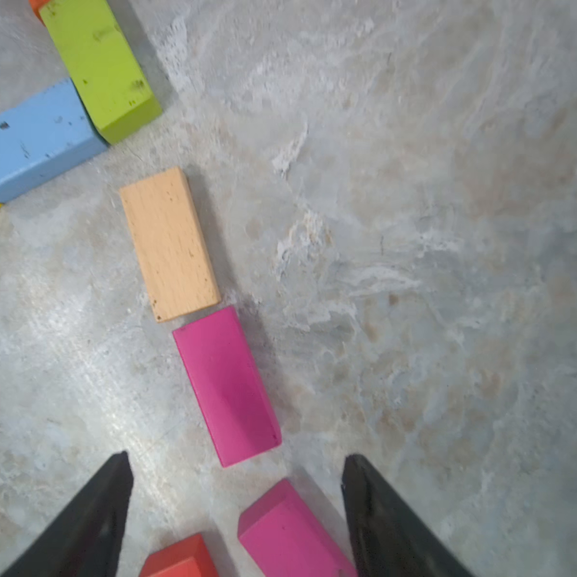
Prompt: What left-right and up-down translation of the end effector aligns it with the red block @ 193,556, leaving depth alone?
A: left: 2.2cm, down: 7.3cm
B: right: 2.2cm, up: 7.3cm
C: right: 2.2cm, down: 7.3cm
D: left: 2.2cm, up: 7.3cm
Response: A: left: 2.2cm, down: 7.3cm

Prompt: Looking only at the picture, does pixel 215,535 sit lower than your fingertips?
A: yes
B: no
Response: A: yes

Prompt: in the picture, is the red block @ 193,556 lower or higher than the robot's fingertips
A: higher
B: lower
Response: B: lower

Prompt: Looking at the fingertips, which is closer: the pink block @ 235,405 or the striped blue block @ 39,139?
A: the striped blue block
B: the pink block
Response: B: the pink block

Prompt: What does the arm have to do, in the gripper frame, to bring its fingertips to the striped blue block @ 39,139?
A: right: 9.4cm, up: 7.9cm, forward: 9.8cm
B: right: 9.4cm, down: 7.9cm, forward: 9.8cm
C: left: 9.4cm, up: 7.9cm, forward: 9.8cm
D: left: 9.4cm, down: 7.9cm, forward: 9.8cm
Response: C: left: 9.4cm, up: 7.9cm, forward: 9.8cm

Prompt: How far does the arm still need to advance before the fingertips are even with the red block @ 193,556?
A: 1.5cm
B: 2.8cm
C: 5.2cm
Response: A: 1.5cm

